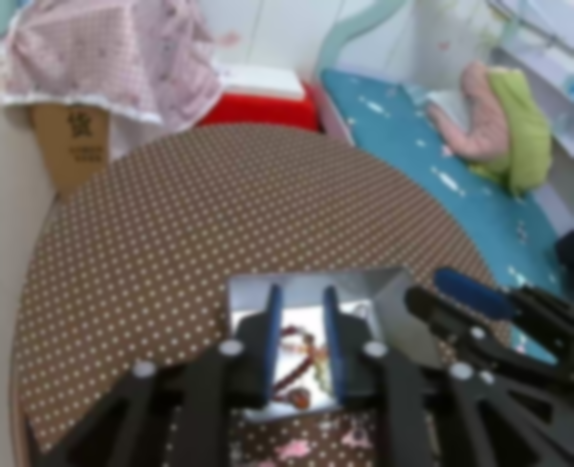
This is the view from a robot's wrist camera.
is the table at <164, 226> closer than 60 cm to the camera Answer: Yes
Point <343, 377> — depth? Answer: 7.2 cm
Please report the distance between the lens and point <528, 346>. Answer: 57.0 cm
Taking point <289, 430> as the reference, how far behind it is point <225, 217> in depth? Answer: 11.2 cm
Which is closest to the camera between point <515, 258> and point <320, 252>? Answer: Point <320, 252>
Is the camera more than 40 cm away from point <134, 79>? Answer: Yes
